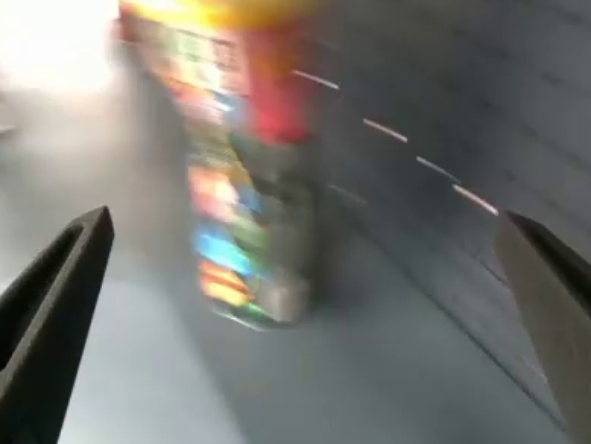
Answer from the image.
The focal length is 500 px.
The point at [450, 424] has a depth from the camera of 30.7 cm.
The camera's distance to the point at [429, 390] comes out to 32.2 cm.
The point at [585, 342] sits 8.8 cm from the camera.
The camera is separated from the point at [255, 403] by 30.5 cm.
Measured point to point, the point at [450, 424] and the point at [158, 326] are 20.1 cm apart.
